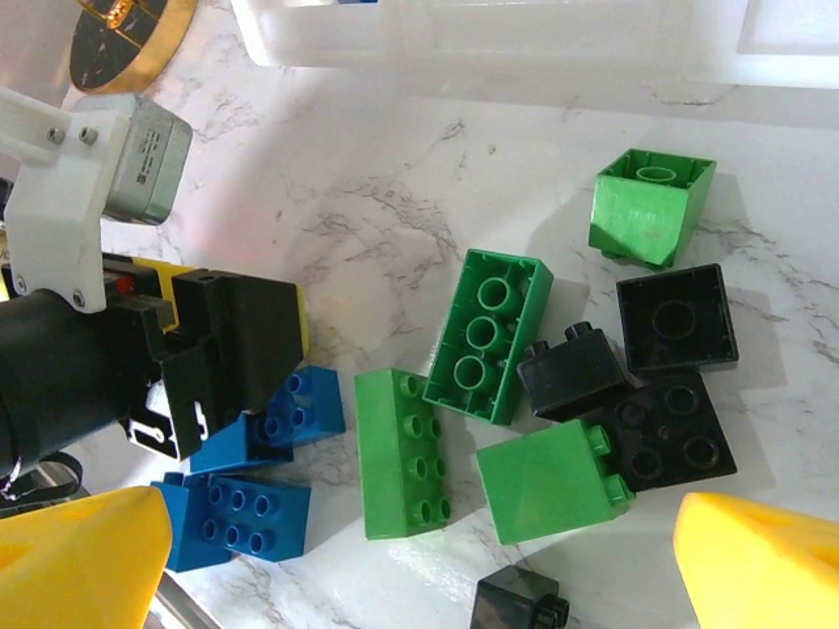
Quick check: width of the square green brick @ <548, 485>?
0.04 meters
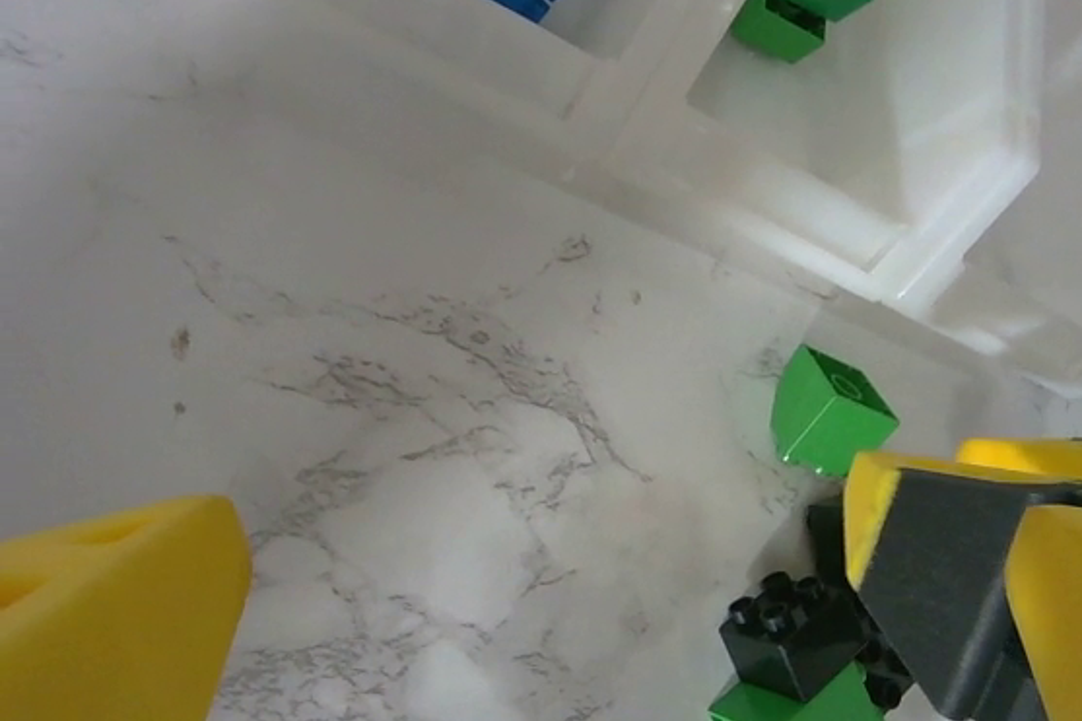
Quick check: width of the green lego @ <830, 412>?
0.04 meters
